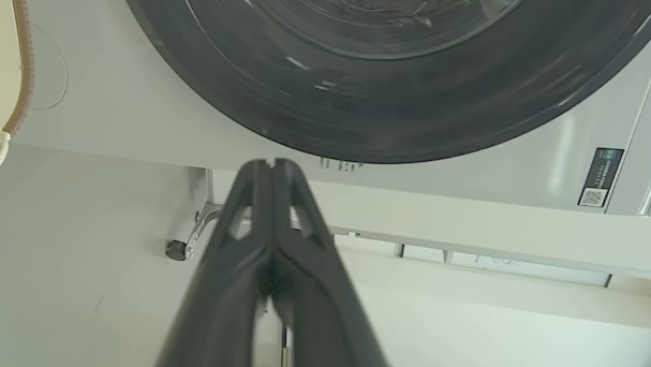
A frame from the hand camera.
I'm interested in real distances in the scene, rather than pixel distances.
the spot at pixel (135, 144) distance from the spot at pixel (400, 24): 0.305 metres
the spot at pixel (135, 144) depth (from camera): 0.551 metres
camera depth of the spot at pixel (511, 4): 0.440 metres
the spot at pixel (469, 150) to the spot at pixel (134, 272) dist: 0.892 metres
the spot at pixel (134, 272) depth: 1.146 metres
